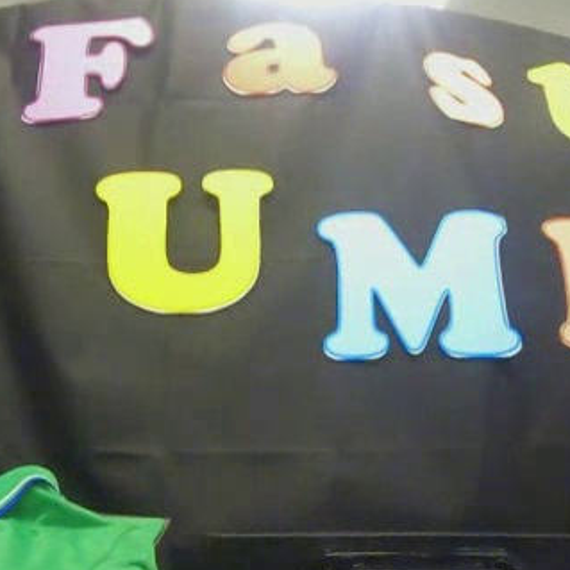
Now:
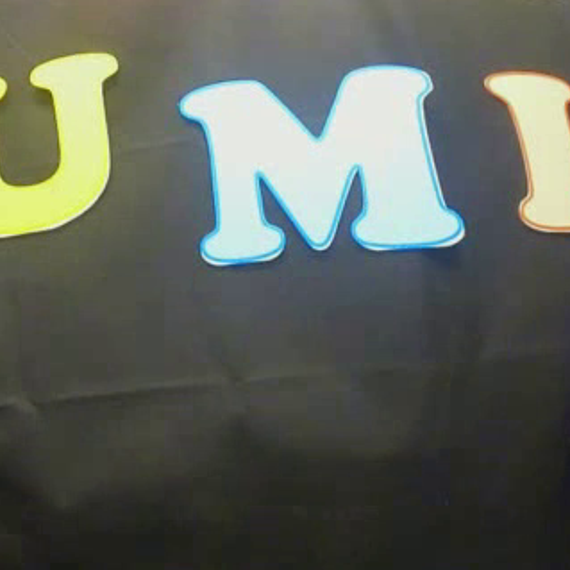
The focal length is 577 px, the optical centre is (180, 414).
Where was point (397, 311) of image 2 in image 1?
[466, 405]
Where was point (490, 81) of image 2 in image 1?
[547, 225]
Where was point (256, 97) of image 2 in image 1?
[376, 227]
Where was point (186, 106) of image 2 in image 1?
[323, 228]
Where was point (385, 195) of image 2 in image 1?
[465, 315]
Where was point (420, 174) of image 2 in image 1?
[492, 300]
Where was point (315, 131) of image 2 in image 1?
[418, 260]
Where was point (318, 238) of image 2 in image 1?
[414, 344]
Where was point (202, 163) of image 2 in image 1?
[331, 276]
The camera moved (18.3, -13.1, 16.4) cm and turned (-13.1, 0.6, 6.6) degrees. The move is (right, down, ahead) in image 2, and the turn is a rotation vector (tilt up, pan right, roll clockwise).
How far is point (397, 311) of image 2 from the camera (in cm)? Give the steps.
Match in image 1: (466, 405)
Lens distortion: too large to triangulate
Depth by eye ≈ 74.0 cm
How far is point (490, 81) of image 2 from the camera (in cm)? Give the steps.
Match in image 1: (547, 225)
Lens distortion: too large to triangulate
Depth by eye ≈ 59.7 cm
